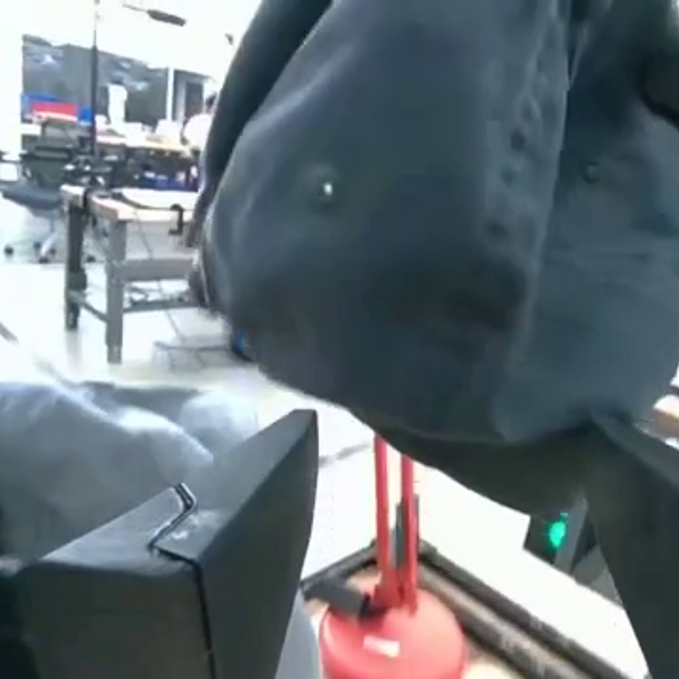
Input: If the gripper were to line up with the grey cloth at (68, 451), would it shift left or right?
Output: left
Input: What is the depth gap between the gripper fingertips and the grey cloth at (68, 451), along the approach direction only (m)?
Output: about 0.164 m
